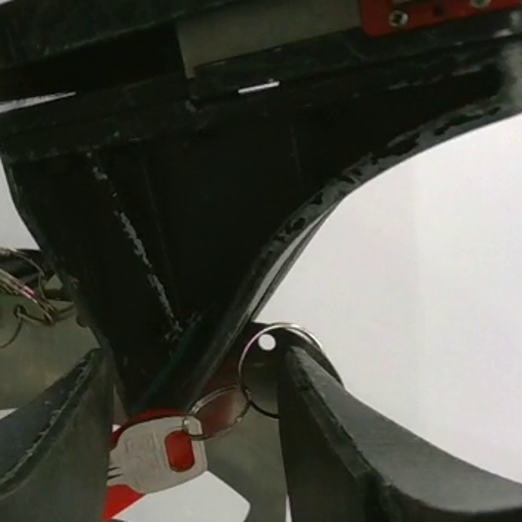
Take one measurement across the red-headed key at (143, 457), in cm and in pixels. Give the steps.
Actual size ~ 1.9 cm
Opposite edges: (128, 425), (160, 490)
Size in pixels = sqrt((160 - 128)**2 + (490 - 425)**2) = 72 px
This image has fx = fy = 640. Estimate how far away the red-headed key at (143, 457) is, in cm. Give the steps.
Depth = focal length * actual size / size in pixels = 640 * 1.9 / 72 = 16.9 cm
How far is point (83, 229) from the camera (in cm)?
14.0
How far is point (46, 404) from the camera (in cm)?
10.6
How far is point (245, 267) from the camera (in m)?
0.128
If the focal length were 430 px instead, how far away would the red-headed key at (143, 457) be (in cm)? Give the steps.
Depth = focal length * actual size / size in pixels = 430 * 1.9 / 72 = 11.3 cm
